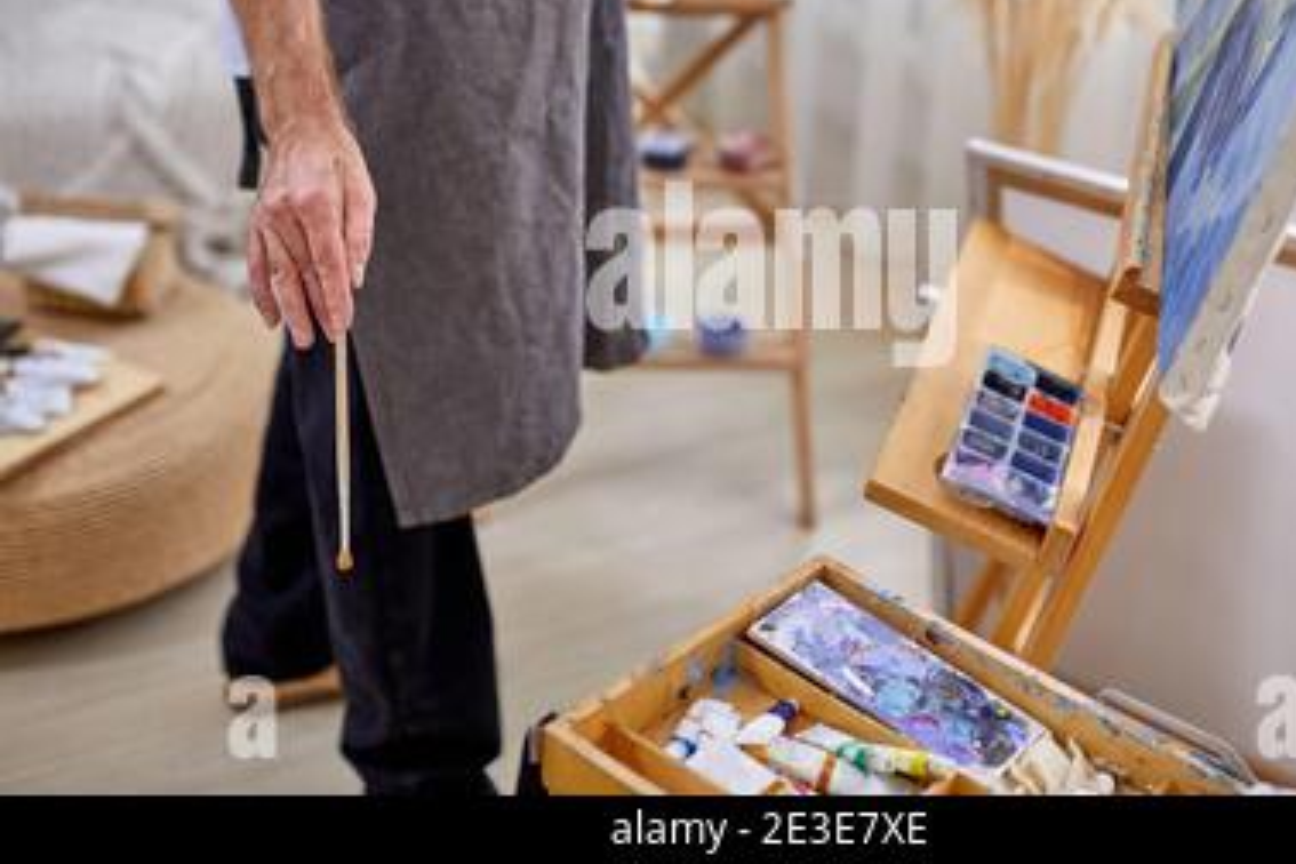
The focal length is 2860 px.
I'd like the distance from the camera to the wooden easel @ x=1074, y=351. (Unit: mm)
2375 millimeters
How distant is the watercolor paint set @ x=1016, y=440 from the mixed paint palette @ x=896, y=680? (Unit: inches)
10.9 inches
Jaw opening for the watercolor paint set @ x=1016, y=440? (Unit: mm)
84 millimeters
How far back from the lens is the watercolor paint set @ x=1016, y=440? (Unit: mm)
2152 millimeters
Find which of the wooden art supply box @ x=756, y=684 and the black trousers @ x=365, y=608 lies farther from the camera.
The black trousers
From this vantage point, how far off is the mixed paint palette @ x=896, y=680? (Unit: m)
1.945 meters
